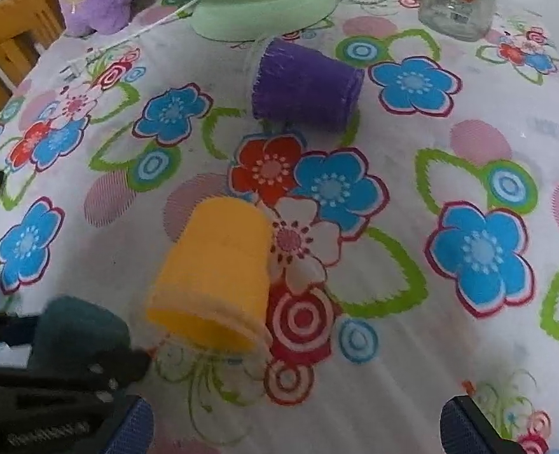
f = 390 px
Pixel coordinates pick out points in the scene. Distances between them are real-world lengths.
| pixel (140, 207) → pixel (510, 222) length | 27.9 cm |
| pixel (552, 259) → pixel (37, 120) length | 54.1 cm |
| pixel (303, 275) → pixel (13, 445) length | 19.1 cm |
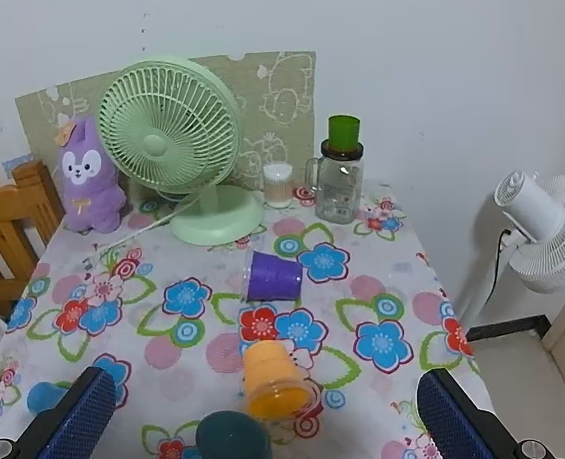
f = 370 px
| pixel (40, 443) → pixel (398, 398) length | 40.9 cm |
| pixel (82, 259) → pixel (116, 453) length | 38.4 cm |
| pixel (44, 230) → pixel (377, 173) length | 75.8 cm |
